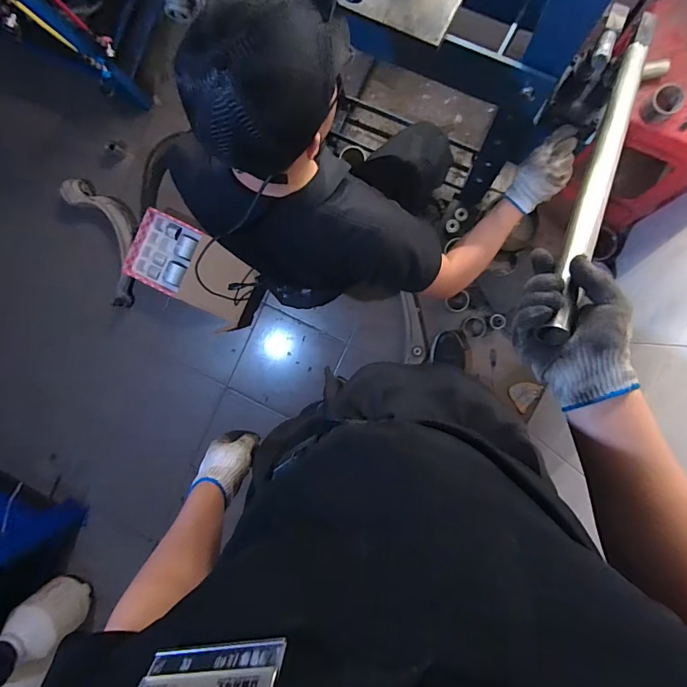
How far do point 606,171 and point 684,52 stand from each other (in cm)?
58.3

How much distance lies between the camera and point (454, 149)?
1239mm

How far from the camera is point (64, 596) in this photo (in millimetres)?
1472

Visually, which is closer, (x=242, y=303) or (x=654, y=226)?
(x=654, y=226)

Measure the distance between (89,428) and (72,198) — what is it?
810 millimetres

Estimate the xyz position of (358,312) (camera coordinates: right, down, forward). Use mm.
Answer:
(48, -99, 1337)

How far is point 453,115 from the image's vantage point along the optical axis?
123.2 cm

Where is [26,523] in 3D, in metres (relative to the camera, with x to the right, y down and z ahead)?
(-1.027, 0.585, 1.349)

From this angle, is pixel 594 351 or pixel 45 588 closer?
pixel 594 351

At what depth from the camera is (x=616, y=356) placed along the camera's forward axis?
383 millimetres

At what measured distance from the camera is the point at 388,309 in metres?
1.308

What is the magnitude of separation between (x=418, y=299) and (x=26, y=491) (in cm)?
137.5

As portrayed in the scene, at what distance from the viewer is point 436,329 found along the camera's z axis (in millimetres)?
1277

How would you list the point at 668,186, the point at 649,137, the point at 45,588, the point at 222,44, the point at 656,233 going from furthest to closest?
1. the point at 45,588
2. the point at 656,233
3. the point at 668,186
4. the point at 649,137
5. the point at 222,44

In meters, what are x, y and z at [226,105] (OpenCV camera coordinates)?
(-0.127, -0.259, 0.452)

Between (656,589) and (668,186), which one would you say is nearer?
(656,589)

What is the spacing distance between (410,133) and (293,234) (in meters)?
0.587

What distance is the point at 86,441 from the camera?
153.0 centimetres

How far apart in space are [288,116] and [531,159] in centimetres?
50.2

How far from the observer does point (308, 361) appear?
4.553ft

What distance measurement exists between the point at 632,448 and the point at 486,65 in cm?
69.6

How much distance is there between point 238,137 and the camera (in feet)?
1.597

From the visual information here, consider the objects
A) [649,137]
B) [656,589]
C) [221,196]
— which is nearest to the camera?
[656,589]
